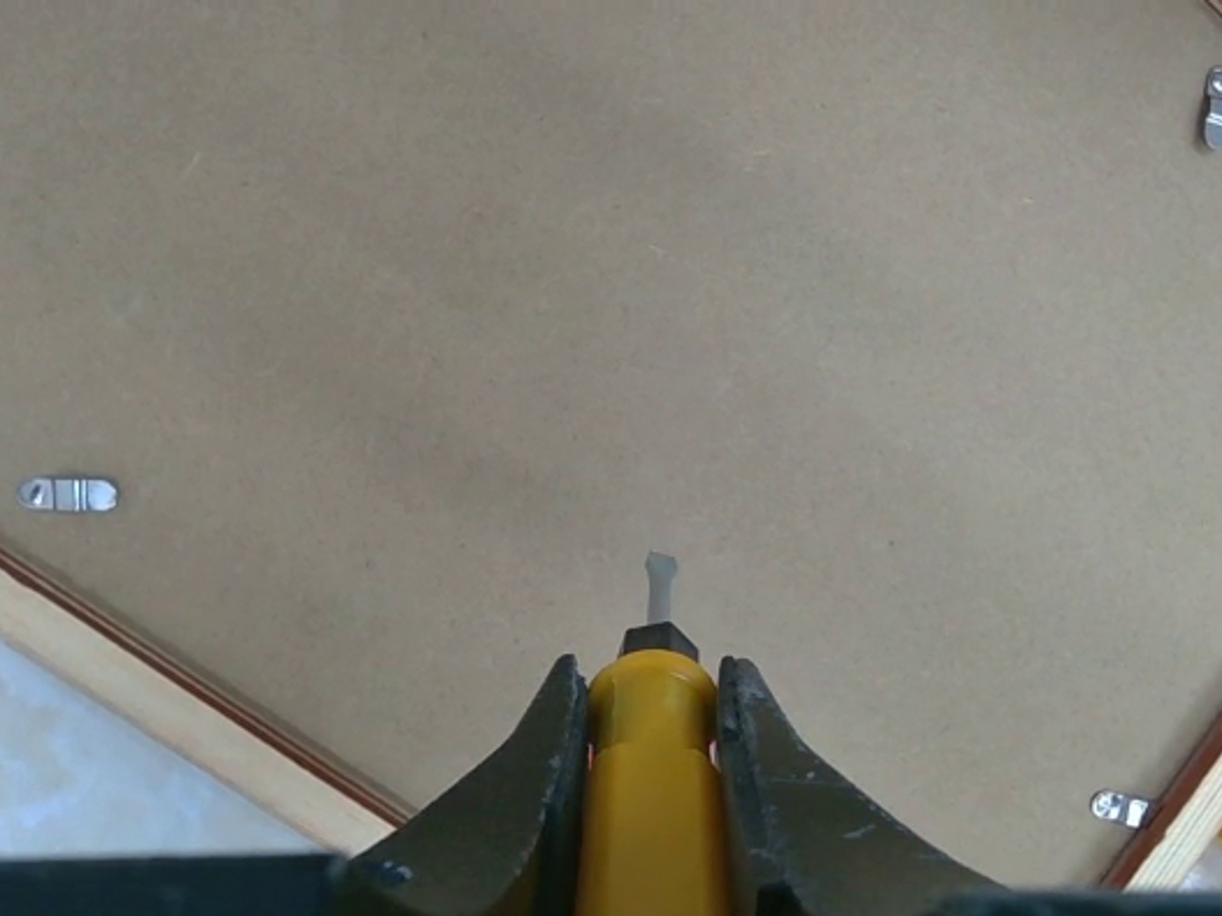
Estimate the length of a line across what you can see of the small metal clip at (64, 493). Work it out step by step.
True size ≈ 2.3 cm
Edges: (19, 493), (117, 493)
Size in pixels = 117 - 19 = 98 px
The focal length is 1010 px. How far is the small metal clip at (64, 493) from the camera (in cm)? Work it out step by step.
Depth = focal length * true size / size in pixels = 1010 * 2.3 / 98 = 23.7 cm
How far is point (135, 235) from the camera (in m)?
0.240
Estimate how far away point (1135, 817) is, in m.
0.294
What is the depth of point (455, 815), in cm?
8.9
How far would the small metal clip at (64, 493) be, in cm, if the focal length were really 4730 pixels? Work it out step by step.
Depth = focal length * true size / size in pixels = 4730 * 2.3 / 98 = 111.0 cm
